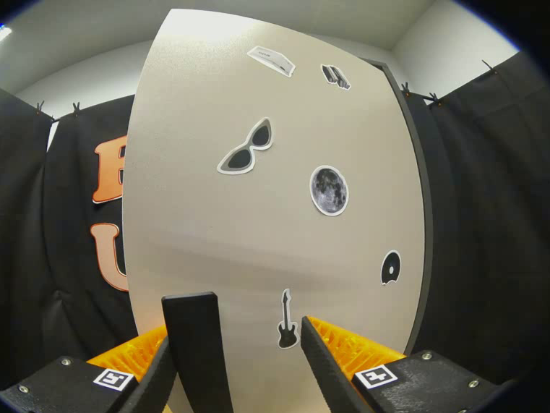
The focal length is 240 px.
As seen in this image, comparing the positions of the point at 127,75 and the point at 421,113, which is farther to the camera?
the point at 127,75

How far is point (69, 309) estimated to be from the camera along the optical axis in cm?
57.7

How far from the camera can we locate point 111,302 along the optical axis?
2.190 feet

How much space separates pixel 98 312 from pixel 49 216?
503mm

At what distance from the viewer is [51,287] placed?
0.551 meters

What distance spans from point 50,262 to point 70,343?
0.397m

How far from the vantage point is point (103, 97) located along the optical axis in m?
0.991

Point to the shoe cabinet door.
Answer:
(241, 228)

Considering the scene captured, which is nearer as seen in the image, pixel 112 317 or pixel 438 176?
pixel 112 317

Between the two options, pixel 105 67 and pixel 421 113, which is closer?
pixel 421 113

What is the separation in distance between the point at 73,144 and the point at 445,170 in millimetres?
1625

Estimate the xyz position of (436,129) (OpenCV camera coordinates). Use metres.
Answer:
(0.760, -0.424, 0.856)

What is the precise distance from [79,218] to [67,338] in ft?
1.925

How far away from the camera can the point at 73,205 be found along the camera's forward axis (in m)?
0.690

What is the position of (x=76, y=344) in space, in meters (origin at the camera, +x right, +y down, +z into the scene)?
(-0.782, 0.629, 0.529)

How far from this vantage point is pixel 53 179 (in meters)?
0.663

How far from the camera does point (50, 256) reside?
593 millimetres

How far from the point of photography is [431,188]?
32.22 inches
